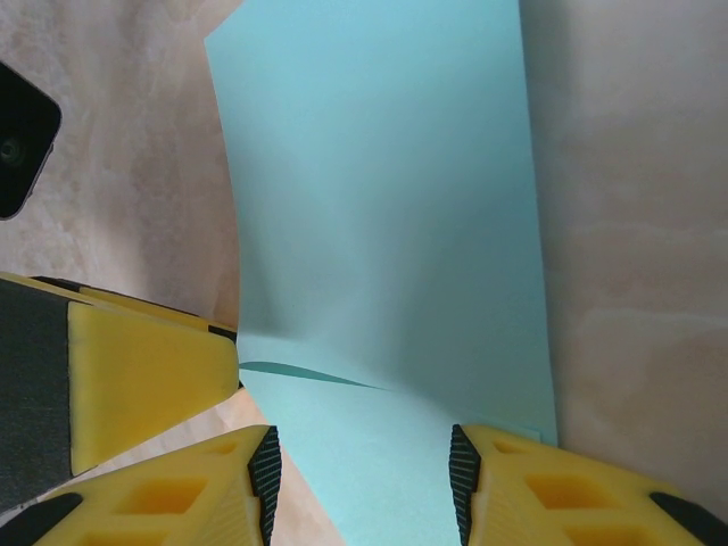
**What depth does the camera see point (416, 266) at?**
Around 9.9 centimetres.

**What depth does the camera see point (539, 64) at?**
Around 7.7 centimetres.

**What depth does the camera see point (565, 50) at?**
Around 7.3 centimetres.

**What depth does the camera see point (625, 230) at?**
Around 7.1 centimetres.

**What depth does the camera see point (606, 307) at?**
Around 7.4 centimetres.

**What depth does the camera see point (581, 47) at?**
Around 7.2 centimetres.

